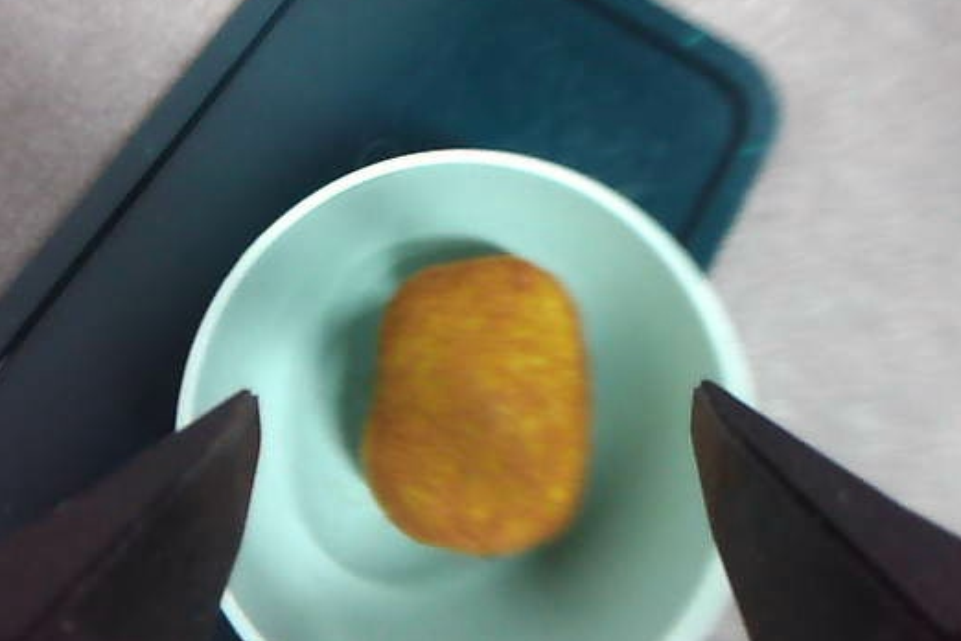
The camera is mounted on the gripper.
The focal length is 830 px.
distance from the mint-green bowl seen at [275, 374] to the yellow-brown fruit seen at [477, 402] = 0.055m
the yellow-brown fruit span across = 0.052m
